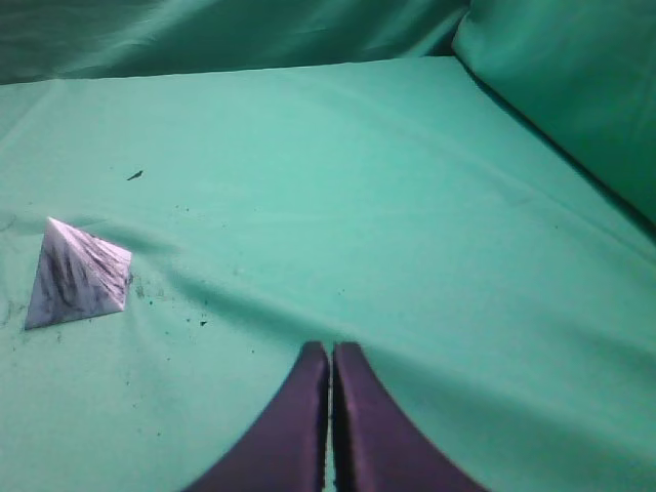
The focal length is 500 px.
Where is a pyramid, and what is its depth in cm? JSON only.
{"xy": [75, 275], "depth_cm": 32.1}
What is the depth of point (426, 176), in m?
0.392
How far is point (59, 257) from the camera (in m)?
0.319
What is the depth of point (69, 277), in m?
0.320
